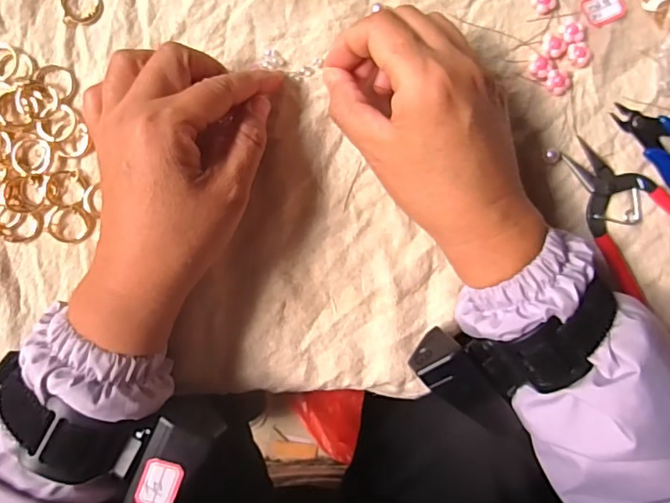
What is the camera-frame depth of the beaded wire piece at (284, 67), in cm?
31.0
